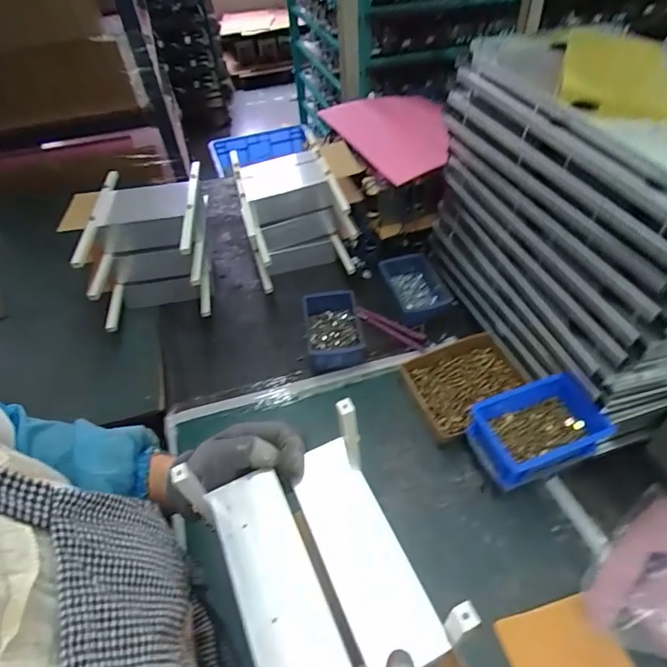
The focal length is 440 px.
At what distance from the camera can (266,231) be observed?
86.6cm

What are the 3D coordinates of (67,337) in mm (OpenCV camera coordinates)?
(-513, 8, 853)

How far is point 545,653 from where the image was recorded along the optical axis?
46.6cm

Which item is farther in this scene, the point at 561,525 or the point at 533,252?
the point at 533,252

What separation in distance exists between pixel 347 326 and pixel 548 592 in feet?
1.58

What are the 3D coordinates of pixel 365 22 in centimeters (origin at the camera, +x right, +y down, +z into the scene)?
(9.5, -93.1, 131.9)

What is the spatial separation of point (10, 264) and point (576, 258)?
1.17 metres

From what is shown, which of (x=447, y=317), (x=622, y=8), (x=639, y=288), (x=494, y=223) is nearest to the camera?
(x=639, y=288)

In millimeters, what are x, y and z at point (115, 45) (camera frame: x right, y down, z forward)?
(-541, -714, 1094)

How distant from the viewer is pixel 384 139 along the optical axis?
3.314 feet

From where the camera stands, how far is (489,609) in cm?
49.6

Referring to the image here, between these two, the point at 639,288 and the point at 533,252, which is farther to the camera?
the point at 533,252

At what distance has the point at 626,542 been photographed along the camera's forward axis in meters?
0.53

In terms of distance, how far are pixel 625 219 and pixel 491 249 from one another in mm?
267

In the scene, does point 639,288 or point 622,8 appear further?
point 622,8

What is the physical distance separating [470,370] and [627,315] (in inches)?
10.20

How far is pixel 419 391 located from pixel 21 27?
4.309 feet

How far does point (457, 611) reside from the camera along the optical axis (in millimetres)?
250

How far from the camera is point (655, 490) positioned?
0.58 m

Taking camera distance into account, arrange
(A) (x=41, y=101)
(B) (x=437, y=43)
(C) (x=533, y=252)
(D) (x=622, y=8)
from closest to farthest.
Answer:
(C) (x=533, y=252), (A) (x=41, y=101), (B) (x=437, y=43), (D) (x=622, y=8)

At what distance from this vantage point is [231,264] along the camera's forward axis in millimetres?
975

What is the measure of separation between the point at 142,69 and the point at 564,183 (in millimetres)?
1114

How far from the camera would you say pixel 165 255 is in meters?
0.79
